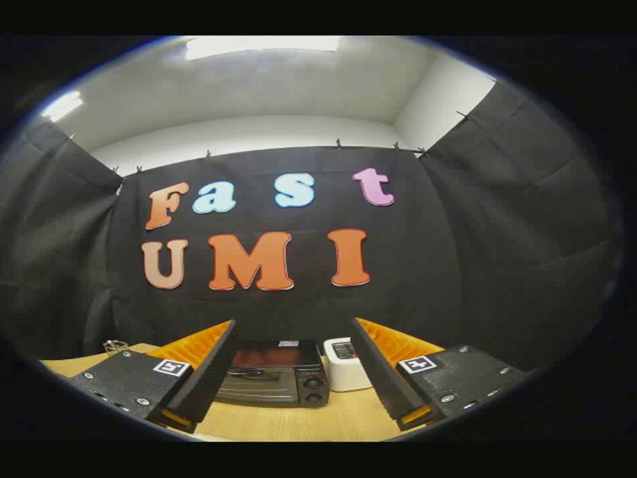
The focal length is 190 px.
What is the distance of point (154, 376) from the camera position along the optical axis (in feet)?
0.111

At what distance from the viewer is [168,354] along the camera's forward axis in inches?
2.39

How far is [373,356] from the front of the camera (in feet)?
0.305

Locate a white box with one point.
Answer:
(344, 365)

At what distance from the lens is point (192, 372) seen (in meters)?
0.053

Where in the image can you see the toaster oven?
[273, 374]

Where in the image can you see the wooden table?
[290,418]
